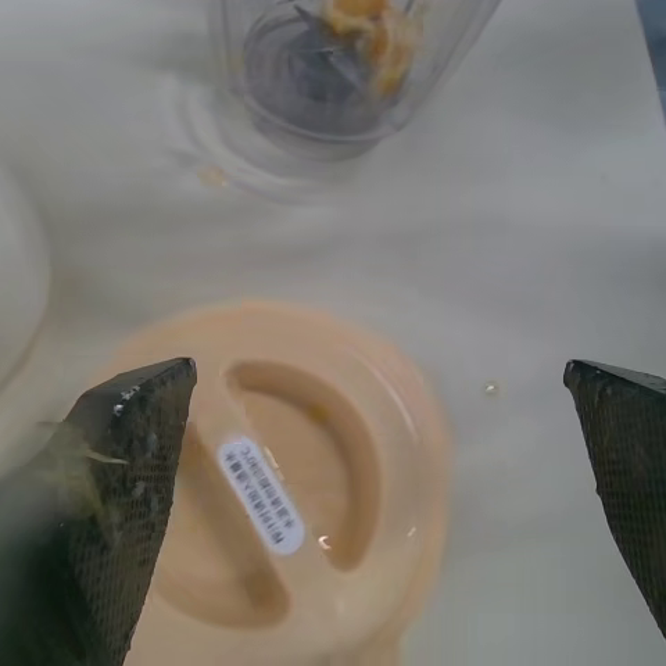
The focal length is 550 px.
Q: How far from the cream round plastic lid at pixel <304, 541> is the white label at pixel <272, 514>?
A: About 12 mm.
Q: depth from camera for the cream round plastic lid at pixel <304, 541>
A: Roughly 150 mm.
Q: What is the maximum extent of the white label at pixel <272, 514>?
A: Probably 35 mm.
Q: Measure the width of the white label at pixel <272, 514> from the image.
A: 11 mm wide.
